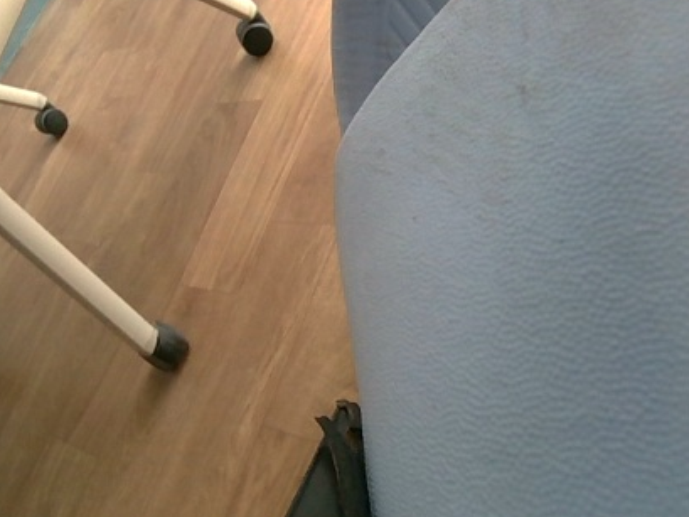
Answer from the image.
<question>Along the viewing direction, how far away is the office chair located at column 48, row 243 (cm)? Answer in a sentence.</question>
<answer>The office chair located at column 48, row 243 has a depth from the camera of 64.5cm.</answer>
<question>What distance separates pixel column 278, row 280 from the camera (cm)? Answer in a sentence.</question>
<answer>From where the picture was taken, pixel column 278, row 280 is about 79.1cm away.</answer>
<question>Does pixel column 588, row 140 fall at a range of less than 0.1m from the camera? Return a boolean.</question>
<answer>True</answer>
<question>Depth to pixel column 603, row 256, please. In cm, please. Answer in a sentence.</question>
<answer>Pixel column 603, row 256 appears at a camera distance of 6.2cm.</answer>
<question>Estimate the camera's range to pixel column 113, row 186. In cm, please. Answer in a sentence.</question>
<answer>From the lens, pixel column 113, row 186 is about 110.2cm away.</answer>
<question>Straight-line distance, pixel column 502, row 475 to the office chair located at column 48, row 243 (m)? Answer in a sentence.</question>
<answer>The distance from pixel column 502, row 475 to the office chair located at column 48, row 243 is 0.657m.</answer>
